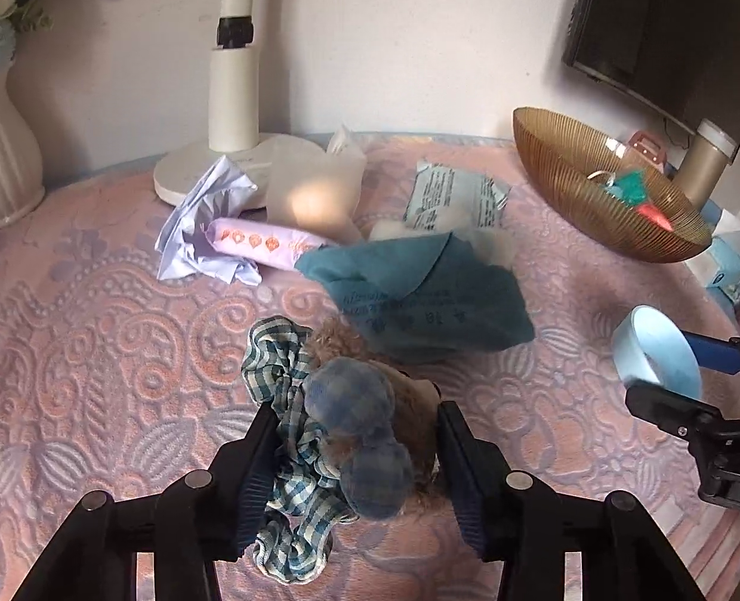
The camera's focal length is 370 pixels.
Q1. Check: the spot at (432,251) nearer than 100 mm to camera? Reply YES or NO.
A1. NO

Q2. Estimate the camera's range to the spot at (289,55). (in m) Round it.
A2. ~0.32 m

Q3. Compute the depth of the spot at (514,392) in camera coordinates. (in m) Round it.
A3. ~0.19 m

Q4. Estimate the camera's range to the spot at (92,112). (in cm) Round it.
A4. ~27 cm

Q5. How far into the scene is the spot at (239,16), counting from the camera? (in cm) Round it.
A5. ~23 cm

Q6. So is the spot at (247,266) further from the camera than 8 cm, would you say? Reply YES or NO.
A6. YES

